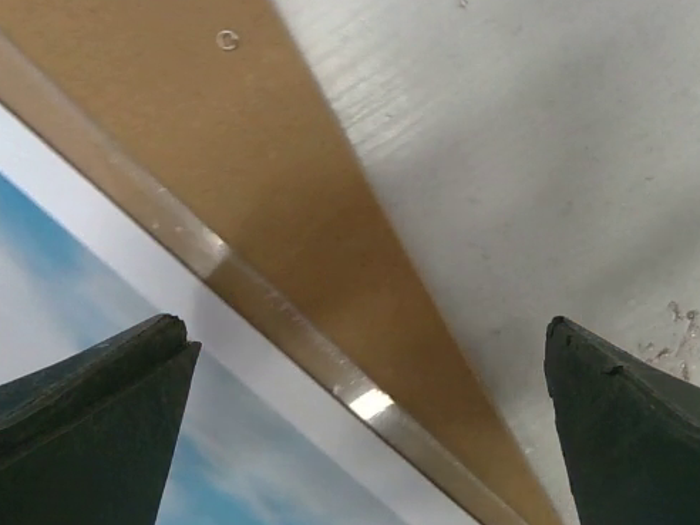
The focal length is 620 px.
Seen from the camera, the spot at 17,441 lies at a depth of 83 millimetres.
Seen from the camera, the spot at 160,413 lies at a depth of 131 millimetres.
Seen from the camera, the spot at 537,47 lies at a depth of 136 millimetres.
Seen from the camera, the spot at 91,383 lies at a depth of 103 millimetres.
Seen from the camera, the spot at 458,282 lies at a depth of 155 millimetres.
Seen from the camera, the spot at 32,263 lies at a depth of 171 millimetres.
